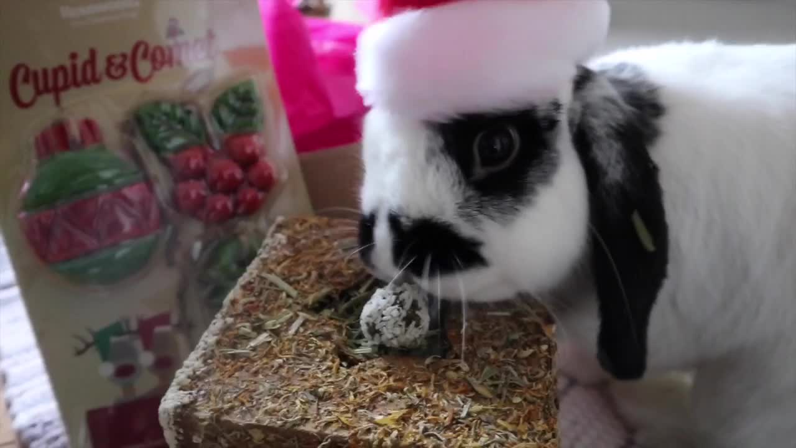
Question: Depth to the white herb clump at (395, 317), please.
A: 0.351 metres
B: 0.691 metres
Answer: A: 0.351 metres

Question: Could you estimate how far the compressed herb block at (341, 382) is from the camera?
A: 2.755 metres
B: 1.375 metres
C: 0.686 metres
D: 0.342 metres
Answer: D: 0.342 metres

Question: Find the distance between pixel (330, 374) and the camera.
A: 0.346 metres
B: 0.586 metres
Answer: A: 0.346 metres

